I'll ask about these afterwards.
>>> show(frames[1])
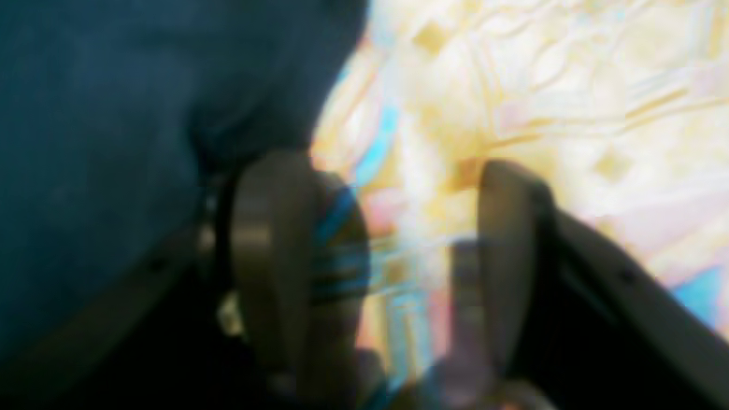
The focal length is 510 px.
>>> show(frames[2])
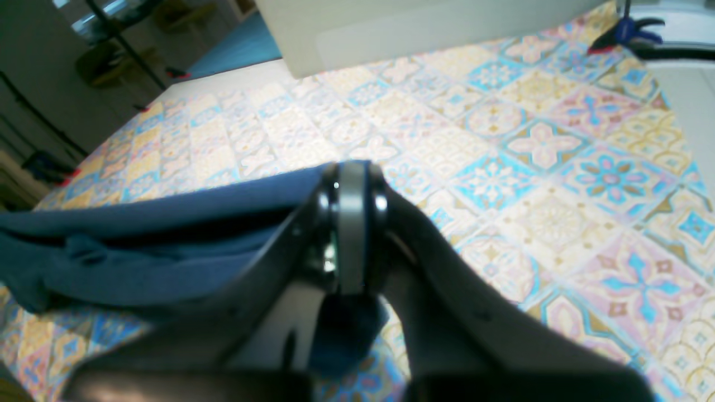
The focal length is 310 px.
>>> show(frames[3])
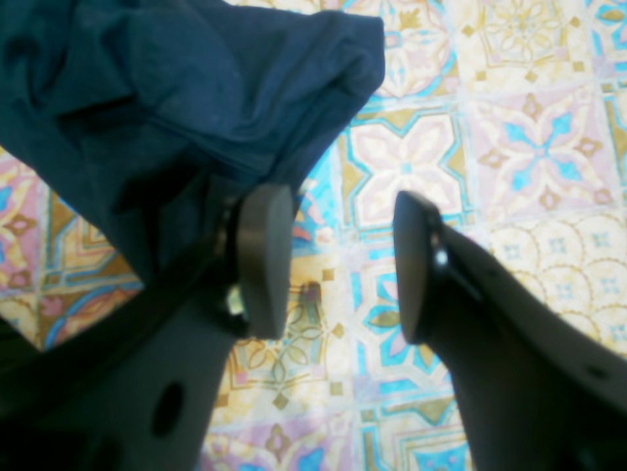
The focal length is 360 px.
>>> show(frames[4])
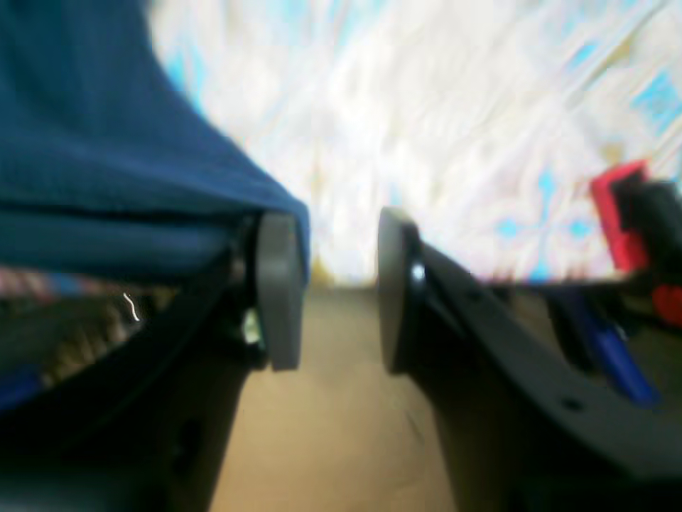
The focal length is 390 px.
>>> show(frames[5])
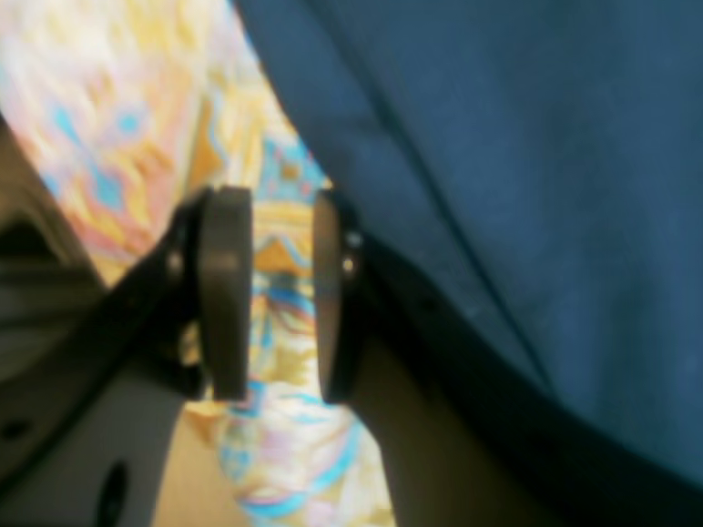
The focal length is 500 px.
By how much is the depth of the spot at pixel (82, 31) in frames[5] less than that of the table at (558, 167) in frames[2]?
6.8 inches
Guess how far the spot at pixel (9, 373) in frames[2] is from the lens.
17.2 inches
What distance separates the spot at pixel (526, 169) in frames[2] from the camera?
14.8 inches
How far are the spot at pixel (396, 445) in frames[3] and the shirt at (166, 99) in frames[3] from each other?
8.9 inches
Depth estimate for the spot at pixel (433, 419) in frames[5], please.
2.8 inches
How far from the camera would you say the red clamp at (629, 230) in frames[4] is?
8.3 inches
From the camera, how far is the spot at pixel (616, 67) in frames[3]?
9.0 inches
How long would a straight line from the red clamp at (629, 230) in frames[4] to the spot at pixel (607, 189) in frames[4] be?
1.0 inches
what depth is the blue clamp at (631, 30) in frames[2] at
18.6 inches
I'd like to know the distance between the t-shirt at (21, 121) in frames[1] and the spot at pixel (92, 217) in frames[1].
1.1 inches
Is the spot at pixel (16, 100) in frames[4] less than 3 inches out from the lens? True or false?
False
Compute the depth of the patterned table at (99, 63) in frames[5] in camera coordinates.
7.5 inches
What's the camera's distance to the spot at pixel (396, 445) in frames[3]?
8.0 inches
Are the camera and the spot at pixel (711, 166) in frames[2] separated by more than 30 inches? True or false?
False
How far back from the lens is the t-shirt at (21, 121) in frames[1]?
5.1 inches
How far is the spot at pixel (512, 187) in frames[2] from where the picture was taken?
14.4 inches
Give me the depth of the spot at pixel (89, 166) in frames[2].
32.8 inches
